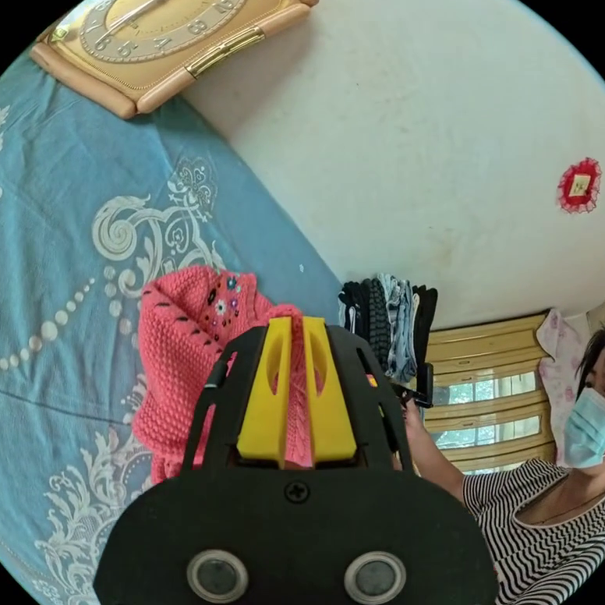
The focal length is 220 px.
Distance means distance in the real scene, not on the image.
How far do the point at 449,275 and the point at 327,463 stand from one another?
1283mm

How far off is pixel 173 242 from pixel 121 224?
9.3 cm

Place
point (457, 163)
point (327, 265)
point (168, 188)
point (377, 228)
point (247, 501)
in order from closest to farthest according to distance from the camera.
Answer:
point (247, 501)
point (168, 188)
point (457, 163)
point (377, 228)
point (327, 265)

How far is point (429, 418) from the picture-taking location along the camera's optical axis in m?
1.627

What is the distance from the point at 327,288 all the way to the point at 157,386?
775 mm

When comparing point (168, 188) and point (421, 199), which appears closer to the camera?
point (168, 188)

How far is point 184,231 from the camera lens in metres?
0.340

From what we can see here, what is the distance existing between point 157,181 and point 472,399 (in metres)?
2.387

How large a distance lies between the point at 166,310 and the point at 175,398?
11.0 cm

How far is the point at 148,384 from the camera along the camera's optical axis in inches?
8.90

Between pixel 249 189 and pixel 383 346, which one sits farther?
pixel 383 346

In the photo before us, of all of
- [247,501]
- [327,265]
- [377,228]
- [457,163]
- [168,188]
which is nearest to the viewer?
[247,501]

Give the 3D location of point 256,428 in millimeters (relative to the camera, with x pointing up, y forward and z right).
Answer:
(-41, 63, -15)

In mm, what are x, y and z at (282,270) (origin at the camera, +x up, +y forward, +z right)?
(91, 606, -55)

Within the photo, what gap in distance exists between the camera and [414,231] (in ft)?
2.522

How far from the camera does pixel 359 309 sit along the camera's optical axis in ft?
3.170

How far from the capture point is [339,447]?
0.059m

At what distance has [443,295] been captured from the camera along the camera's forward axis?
4.140ft

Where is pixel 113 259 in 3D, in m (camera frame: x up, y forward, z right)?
(0.066, 0.225, -0.251)

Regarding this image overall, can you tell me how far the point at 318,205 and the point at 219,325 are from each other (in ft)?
1.696

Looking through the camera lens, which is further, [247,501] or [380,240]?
[380,240]

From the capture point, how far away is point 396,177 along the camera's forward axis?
1.853ft

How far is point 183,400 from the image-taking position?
0.731 feet
